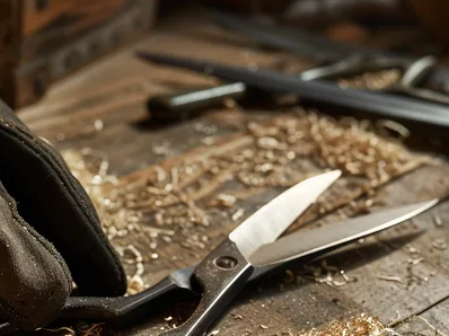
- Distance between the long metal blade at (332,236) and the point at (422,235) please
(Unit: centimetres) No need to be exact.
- 5 centimetres
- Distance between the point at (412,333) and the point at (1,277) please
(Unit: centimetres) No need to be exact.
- 15 centimetres
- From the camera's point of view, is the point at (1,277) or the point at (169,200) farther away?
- The point at (169,200)
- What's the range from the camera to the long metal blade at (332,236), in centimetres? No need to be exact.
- 41 centimetres
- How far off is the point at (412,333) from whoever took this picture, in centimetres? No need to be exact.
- 38 centimetres
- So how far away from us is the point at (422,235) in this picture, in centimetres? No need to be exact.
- 44 centimetres
